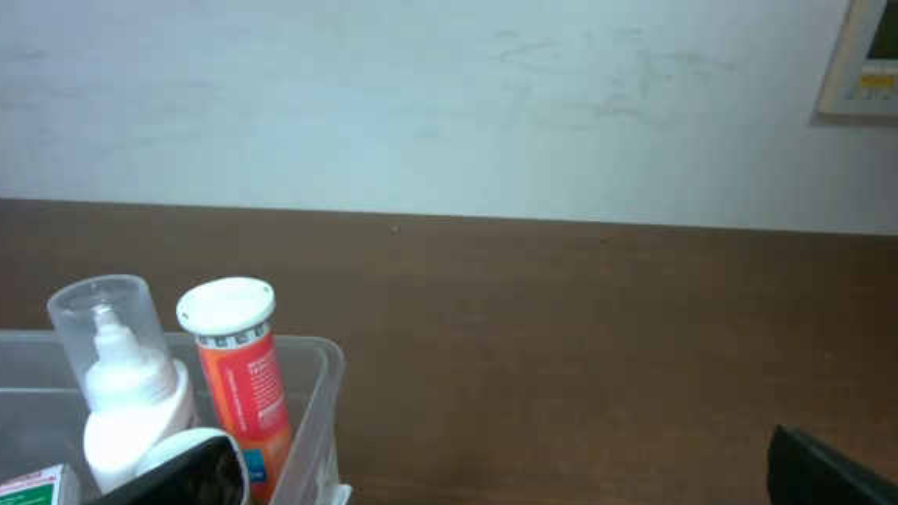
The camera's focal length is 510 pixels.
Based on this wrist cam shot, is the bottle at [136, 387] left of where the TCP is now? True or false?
True.

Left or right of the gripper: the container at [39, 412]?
Left.

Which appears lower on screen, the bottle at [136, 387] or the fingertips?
The fingertips.

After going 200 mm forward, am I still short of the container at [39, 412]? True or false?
False.

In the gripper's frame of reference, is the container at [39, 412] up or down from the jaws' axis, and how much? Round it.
10 cm down.

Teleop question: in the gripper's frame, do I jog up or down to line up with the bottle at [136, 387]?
Down.

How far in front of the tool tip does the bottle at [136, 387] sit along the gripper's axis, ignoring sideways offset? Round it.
8 cm.

